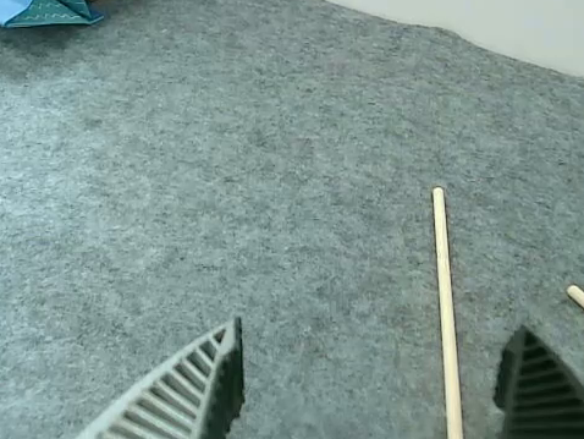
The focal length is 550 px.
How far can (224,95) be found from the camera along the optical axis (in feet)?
1.135

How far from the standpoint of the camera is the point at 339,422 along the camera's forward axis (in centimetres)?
20.4

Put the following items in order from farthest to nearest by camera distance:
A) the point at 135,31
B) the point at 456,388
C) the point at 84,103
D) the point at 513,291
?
the point at 135,31 → the point at 84,103 → the point at 513,291 → the point at 456,388

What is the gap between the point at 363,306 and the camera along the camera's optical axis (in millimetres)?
243

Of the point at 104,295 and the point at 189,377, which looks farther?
the point at 104,295

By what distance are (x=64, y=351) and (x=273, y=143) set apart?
0.161 metres

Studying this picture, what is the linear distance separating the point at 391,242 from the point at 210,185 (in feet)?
0.320

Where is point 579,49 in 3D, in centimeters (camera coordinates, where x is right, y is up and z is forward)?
(20.4, 12.0, 40.0)

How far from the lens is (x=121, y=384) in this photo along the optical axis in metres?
0.206

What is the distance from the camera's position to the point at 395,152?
1.060 ft

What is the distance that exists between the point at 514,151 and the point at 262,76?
0.542 feet

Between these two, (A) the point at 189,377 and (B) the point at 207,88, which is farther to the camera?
(B) the point at 207,88

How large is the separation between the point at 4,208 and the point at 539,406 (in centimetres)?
24.8

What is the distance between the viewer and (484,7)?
41.2 centimetres

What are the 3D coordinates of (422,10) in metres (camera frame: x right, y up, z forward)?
(0.100, 0.160, 0.432)

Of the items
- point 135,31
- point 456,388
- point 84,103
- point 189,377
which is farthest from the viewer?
point 135,31

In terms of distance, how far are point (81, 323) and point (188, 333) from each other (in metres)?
0.044

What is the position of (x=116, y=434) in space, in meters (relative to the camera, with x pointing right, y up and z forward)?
(-0.028, -0.035, 0.087)

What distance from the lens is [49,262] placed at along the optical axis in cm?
24.2

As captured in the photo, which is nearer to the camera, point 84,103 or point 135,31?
point 84,103

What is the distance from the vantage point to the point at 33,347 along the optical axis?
0.213 m

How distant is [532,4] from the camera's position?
39.7 cm

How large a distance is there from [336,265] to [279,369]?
0.062 metres
